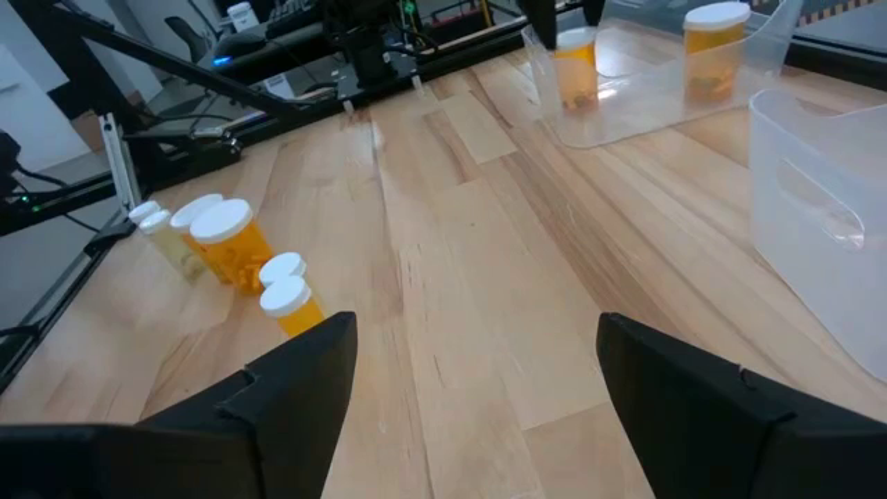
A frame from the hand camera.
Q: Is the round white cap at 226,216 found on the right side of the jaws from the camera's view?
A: No
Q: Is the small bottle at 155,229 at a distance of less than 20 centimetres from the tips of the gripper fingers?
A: No
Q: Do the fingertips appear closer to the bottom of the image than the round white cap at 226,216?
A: Yes
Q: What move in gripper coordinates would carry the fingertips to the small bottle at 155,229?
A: Left: 26.0 centimetres, down: 6.3 centimetres, forward: 27.5 centimetres
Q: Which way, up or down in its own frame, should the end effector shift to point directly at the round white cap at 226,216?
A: Down
